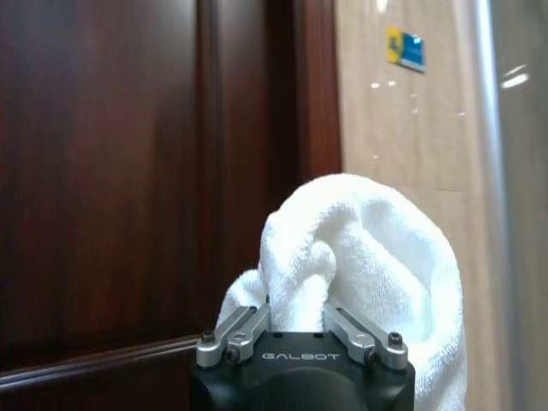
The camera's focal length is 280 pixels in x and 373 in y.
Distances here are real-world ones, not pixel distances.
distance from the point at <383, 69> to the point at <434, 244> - 48.3 cm
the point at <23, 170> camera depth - 41.0 cm
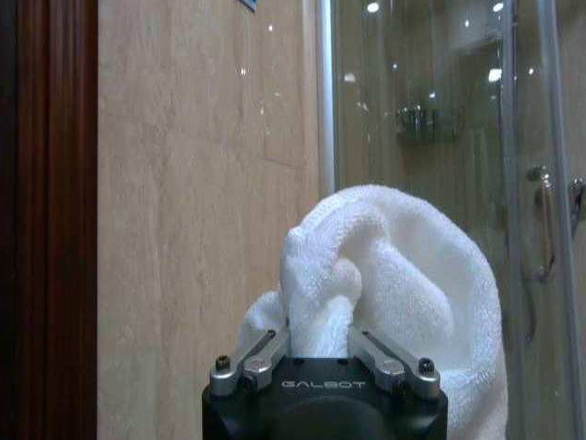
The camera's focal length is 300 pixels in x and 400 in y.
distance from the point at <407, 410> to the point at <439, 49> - 64.3 cm
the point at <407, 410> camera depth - 10.9 cm
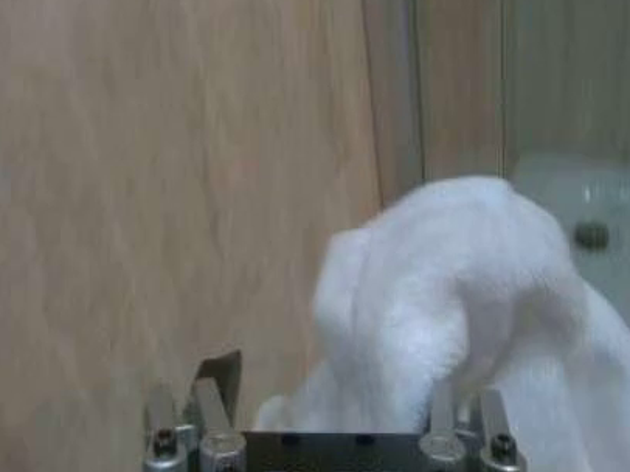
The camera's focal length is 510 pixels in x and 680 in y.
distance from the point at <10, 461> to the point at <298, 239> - 24.4 cm
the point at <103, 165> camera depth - 24.6 cm
